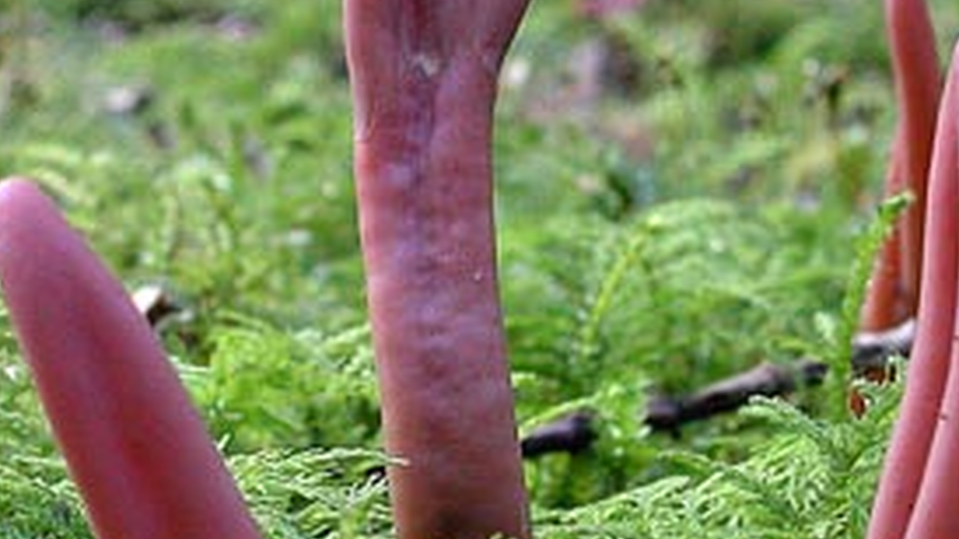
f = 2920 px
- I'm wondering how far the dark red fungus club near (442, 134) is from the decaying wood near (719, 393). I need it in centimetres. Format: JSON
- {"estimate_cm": 6.4}
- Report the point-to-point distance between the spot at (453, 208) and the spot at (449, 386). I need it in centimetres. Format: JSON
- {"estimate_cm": 0.9}
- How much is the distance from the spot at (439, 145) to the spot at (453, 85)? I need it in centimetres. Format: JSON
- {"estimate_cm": 0.3}
